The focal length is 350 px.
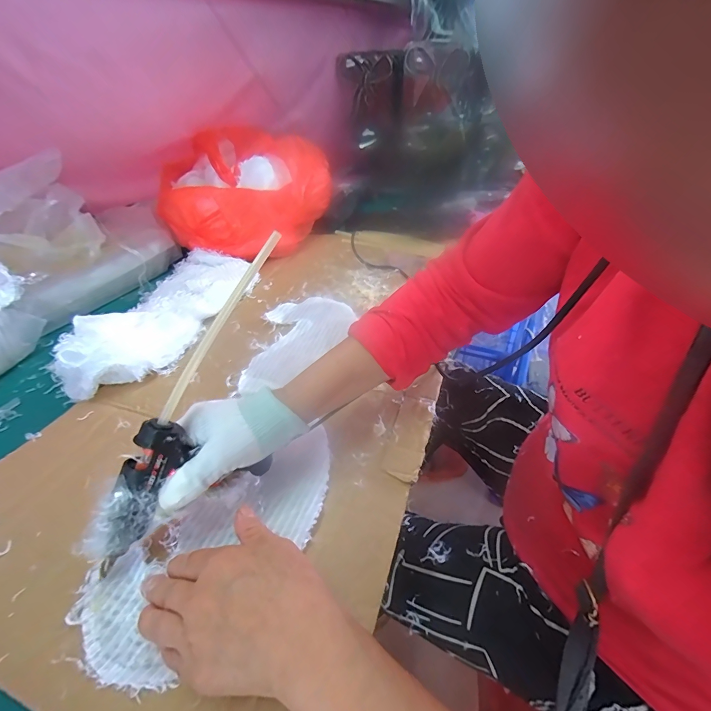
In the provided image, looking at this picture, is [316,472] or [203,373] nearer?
[316,472]

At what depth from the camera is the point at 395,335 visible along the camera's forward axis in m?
0.311

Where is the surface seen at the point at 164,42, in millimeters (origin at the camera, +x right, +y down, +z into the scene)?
(-332, -545, 616)

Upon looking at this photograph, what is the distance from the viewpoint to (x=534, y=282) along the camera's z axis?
0.271m

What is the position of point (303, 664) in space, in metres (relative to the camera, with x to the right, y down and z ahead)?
(-0.026, 0.153, 0.176)

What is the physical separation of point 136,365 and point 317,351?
0.719ft

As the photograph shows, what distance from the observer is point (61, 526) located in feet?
0.975

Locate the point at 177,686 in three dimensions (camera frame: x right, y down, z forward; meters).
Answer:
(-0.107, 0.200, 0.213)

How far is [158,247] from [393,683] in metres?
0.778

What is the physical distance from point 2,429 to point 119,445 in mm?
177

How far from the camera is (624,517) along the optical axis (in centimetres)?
19.5

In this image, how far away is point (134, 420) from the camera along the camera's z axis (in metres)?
0.393

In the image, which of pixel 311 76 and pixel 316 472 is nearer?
pixel 316 472

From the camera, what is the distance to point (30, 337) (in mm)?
513

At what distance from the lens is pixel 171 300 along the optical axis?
55.7 centimetres

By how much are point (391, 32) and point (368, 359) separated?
5.317ft

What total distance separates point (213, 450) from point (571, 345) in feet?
0.821

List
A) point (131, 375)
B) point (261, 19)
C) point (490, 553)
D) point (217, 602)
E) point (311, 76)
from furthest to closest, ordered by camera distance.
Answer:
point (311, 76) → point (261, 19) → point (131, 375) → point (490, 553) → point (217, 602)

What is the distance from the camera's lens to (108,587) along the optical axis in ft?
0.852

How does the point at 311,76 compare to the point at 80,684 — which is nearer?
the point at 80,684

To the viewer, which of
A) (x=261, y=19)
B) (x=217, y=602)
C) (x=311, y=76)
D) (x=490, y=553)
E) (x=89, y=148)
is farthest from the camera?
(x=311, y=76)

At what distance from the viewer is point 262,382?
43.1 centimetres

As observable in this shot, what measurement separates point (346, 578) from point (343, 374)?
152 millimetres
